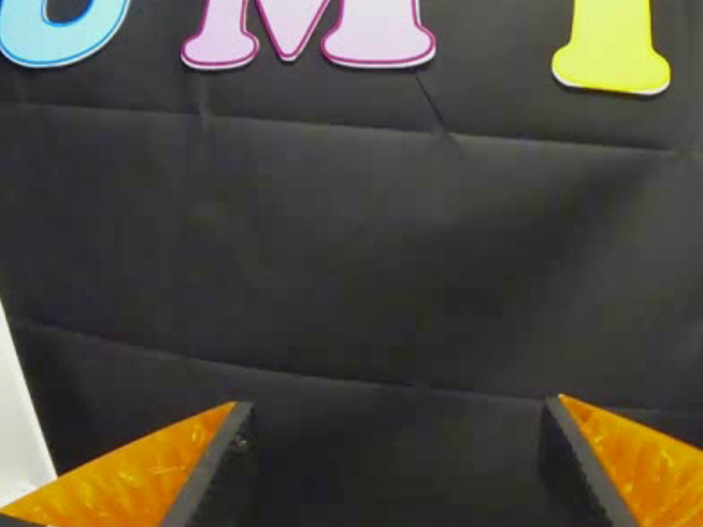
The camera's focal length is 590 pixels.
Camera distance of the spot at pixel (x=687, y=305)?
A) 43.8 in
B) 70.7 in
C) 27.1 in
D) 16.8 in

C

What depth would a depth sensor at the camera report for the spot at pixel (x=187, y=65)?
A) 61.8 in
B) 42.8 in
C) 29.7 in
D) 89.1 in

C

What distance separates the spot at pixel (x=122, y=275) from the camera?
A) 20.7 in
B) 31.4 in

B

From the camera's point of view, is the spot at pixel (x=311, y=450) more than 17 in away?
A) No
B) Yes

B

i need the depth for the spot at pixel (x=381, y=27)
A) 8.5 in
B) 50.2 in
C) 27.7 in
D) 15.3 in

C

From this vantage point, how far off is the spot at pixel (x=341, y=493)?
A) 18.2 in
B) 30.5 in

B

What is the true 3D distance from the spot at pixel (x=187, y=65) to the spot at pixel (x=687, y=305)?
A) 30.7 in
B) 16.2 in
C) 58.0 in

A

